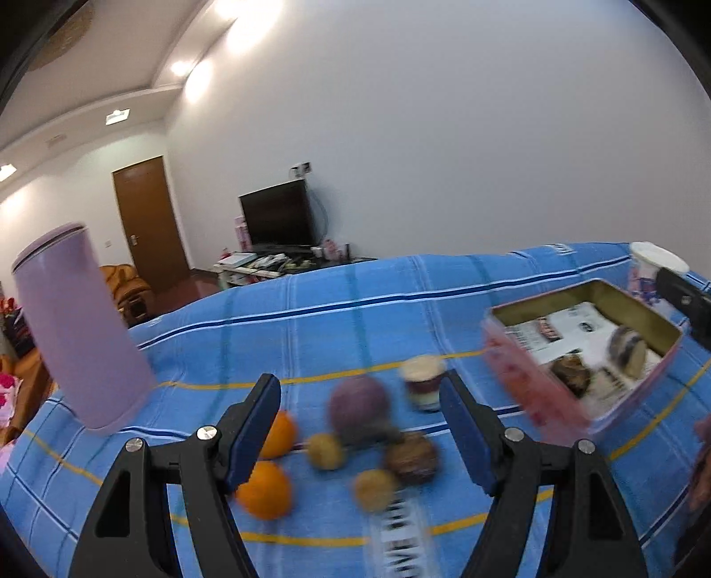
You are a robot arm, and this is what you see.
The purple round fruit seen at (358,407) and the blue checked tabletop seen at (311,329) sit about 14 centimetres from each other.
Point (296,192) and point (432,319) sit about 159 centimetres from each other.
Point (229,241) and point (185,190) sit about 134 centimetres from each other.
Point (393,270) and point (549,495) sit about 28 centimetres from each other.
